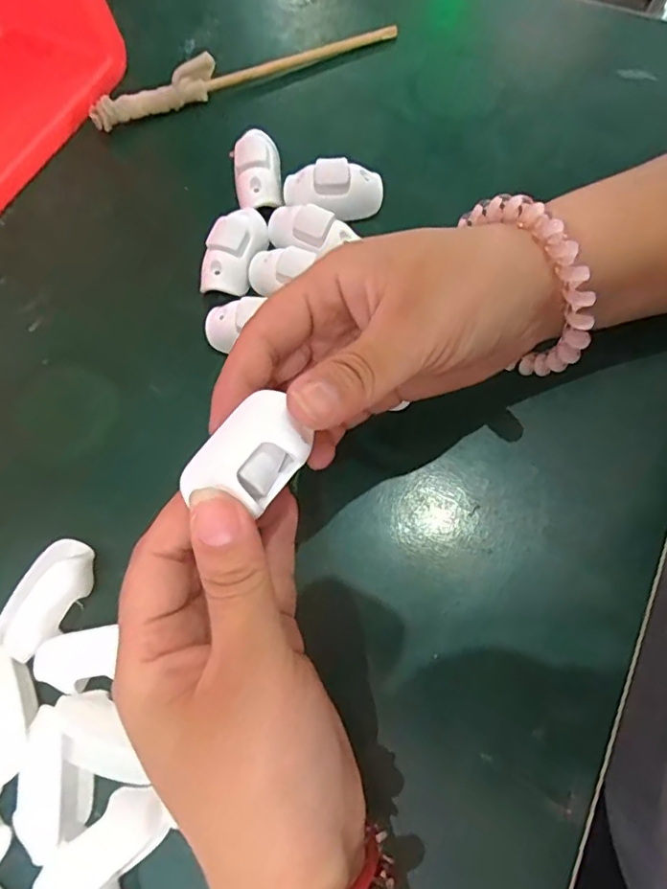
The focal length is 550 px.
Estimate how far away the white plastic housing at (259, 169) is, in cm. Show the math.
Edges: (251, 129), (260, 209)
Real size ≈ 4.5 cm
Apparent size = sqrt((260 - 251)^2 + (209 - 129)^2) = 81 px
Depth = focal length * real size / apparent size = 550 * 4.5 / 81 = 30.6 cm
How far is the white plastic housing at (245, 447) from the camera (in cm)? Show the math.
Edges: (282, 392), (188, 505)
Real size ≈ 4.7 cm
Apparent size = sqrt((282 - 188)^2 + (505 - 392)^2) = 147 px
Depth = focal length * real size / apparent size = 550 * 4.7 / 147 = 17.6 cm
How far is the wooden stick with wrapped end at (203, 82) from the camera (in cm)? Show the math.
Edges: (92, 122), (393, 25)
Real size ≈ 19.5 cm
Apparent size = sqrt((393 - 92)^2 + (122 - 25)^2) = 316 px
Depth = focal length * real size / apparent size = 550 * 19.5 / 316 = 33.9 cm
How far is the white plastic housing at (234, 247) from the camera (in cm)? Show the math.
Edges: (237, 209), (237, 297)
Real size ≈ 4.6 cm
Apparent size = 297 - 209 = 88 px
Depth = focal length * real size / apparent size = 550 * 4.6 / 88 = 28.8 cm
